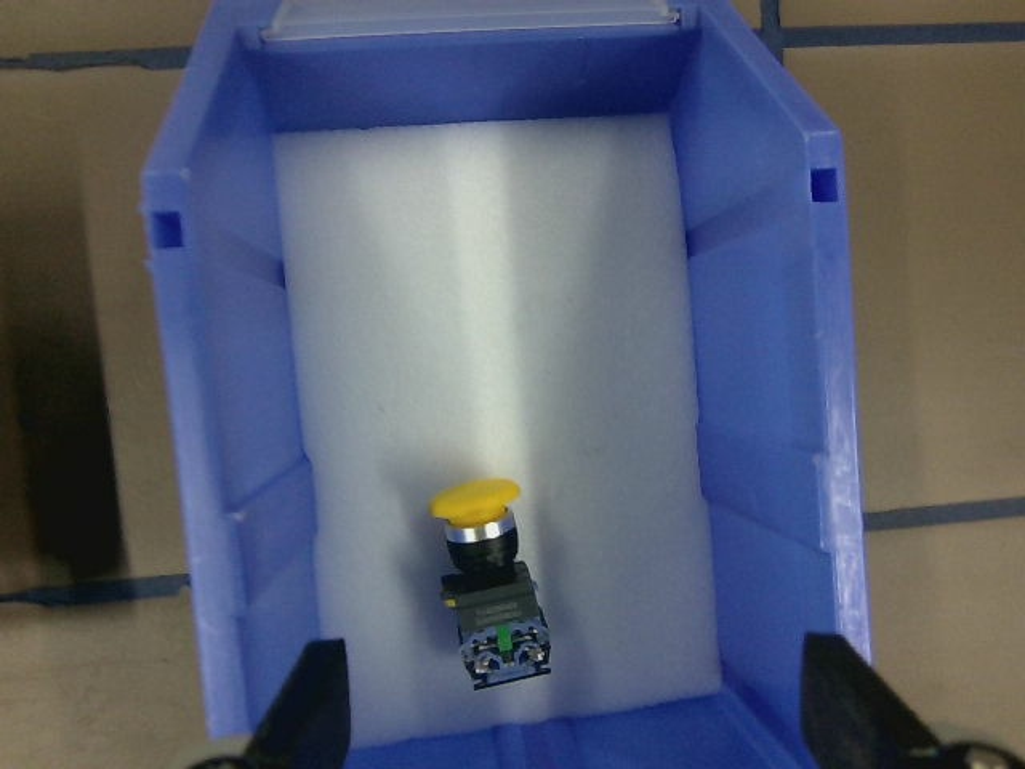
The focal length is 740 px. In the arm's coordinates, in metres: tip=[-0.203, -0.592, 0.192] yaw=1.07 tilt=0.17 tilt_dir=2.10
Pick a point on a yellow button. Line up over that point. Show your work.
Yellow button: at (489, 585)
Spot straight below the gripper: (515, 541)
Gap right in the picture ≈ -0.011 m
Gap up in the picture ≈ -0.018 m
Picture right, in the arm's axes = (cos(yaw), sin(yaw)) = (cos(1.07), sin(1.07)) = (0.480, 0.877)
Picture up, in the arm's axes = (-sin(yaw), cos(yaw)) = (-0.877, 0.480)
Move = gap right × picture right + gap up × picture up = -0.011 × (0.480, 0.877) + (-0.018) × (-0.877, 0.480) = (0.011, -0.018) m
New position = tip + move = (-0.203, -0.592) + (0.011, -0.018) = (-0.192, -0.610) m
Distance to move = √(0.011² + (-0.018)²) = 0.021 m
Lined up already (within 0.02 m)? 0.021 ≥ 0.02, so no
